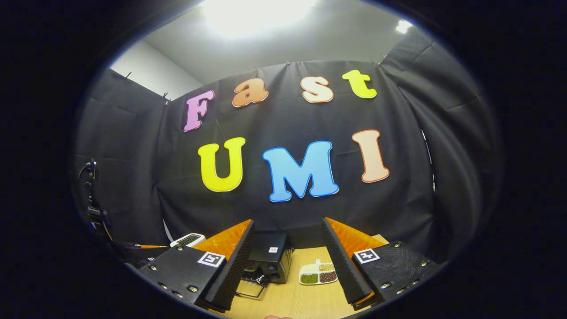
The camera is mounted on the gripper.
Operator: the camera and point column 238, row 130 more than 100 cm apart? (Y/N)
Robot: N
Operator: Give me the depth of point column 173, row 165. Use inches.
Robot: 30.5 in
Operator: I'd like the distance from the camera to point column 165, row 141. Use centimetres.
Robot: 77.8 cm
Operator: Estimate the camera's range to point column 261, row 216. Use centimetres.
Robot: 68.4 cm
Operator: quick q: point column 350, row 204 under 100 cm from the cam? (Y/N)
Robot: Y
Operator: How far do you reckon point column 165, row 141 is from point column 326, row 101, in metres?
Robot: 1.160 m
